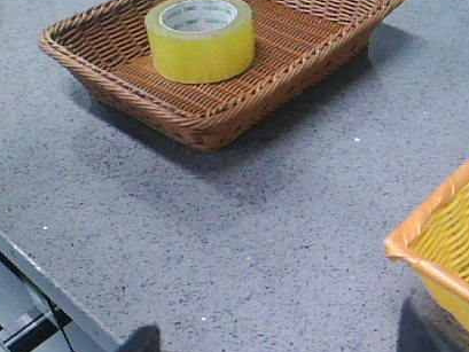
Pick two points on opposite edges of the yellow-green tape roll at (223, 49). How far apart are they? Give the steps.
Physical size ≈ 10.4 cm
Opposite edges: (151, 44), (252, 32)
Size in pixels = √((252 - 151)² + (44 - 32)²) = 102 px
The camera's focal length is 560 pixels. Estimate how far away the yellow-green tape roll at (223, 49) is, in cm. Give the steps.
Distance = focal length × physical size / size in pixels = 560 × 10.4 / 102 = 57.1 cm
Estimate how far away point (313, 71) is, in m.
0.554
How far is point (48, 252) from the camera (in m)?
0.439
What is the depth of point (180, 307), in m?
0.400
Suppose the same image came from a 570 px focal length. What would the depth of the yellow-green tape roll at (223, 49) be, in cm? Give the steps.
Distance = focal length × physical size / size in pixels = 570 × 10.4 / 102 = 58.1 cm
